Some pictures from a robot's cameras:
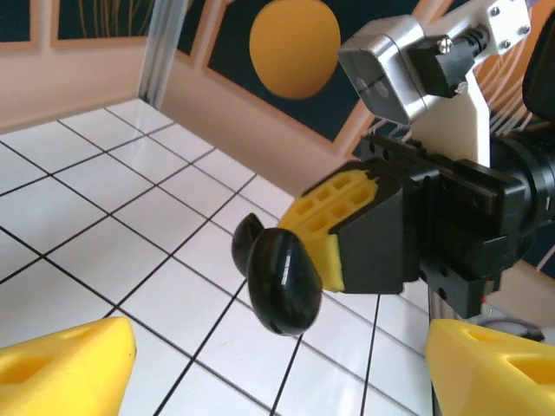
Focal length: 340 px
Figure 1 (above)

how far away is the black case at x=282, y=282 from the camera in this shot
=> ~13 centimetres
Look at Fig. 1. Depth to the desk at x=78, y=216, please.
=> ~43 centimetres
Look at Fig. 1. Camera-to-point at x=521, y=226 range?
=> ~18 centimetres
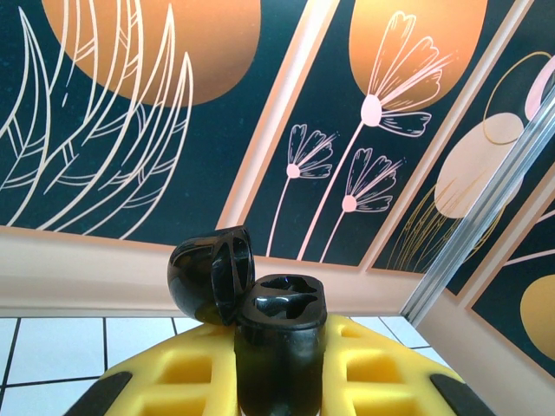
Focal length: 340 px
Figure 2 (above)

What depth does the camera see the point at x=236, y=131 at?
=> ~48 centimetres
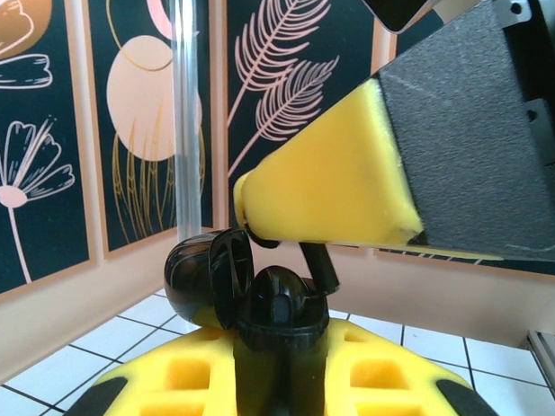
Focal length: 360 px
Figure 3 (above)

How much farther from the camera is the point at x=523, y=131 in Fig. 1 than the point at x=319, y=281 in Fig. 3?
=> 11 centimetres
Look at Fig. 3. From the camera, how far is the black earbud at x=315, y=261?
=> ~9 centimetres
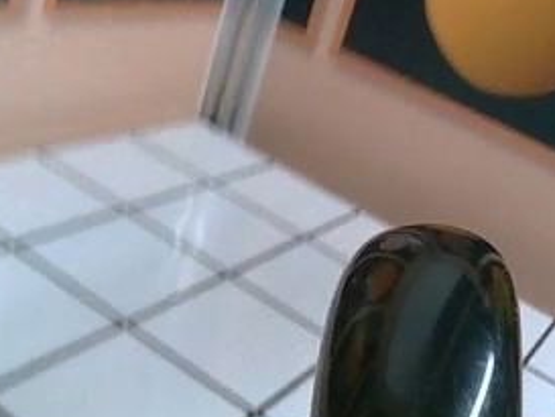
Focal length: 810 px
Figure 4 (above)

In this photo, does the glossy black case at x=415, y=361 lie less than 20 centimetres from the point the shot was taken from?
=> Yes
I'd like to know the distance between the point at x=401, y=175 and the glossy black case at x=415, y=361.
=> ~73 centimetres
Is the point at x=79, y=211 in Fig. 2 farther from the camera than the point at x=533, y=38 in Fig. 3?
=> Yes
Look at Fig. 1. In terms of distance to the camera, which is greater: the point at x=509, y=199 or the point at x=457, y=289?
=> The point at x=457, y=289
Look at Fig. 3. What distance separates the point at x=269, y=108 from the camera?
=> ~76 centimetres
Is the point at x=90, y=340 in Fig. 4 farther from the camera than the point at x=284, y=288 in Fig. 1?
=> Yes
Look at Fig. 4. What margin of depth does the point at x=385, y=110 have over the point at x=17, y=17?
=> ~15 centimetres
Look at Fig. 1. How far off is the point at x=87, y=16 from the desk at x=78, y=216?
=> ~33 centimetres
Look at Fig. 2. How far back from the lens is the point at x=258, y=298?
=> ~8 centimetres
